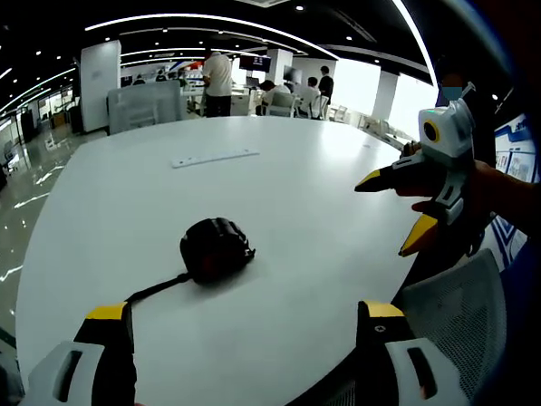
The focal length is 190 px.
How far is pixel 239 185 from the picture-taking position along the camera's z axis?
0.449m

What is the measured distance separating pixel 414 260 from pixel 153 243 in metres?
0.533

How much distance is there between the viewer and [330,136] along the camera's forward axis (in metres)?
0.996

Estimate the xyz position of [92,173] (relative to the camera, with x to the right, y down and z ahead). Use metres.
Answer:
(-0.542, -0.100, 0.401)

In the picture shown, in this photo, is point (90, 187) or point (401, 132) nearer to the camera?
point (90, 187)

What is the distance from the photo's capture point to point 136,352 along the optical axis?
5.28 inches

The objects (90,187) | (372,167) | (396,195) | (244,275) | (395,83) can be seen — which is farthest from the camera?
(395,83)

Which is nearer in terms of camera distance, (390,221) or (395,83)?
(390,221)

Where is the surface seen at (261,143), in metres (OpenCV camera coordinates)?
(-0.032, -0.224, 0.704)

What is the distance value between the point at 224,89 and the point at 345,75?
13.615ft

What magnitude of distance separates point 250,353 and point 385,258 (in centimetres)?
30.6

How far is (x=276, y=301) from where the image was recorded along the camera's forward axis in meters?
0.238

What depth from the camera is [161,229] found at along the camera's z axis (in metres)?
0.300

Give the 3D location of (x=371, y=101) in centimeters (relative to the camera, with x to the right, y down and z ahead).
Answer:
(270.2, -266.1, 402.5)

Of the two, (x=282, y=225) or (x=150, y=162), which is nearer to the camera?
(x=282, y=225)

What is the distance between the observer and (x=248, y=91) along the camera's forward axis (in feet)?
11.448

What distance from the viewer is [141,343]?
147mm

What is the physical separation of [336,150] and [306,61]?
254.49 inches

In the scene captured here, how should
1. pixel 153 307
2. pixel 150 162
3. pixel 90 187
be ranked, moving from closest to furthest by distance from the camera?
pixel 153 307, pixel 90 187, pixel 150 162

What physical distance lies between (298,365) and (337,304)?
10.8cm

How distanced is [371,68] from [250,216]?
5.826m

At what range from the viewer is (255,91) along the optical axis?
3559mm

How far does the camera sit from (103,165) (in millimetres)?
445
